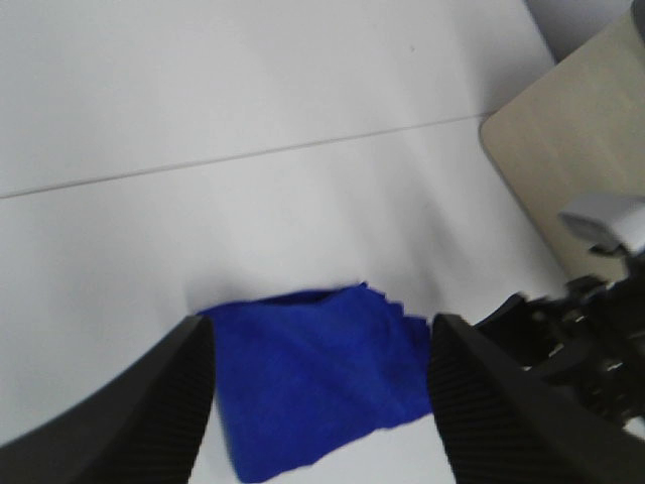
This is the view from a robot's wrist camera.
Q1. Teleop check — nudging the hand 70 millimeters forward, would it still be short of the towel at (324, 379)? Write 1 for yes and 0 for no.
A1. 1

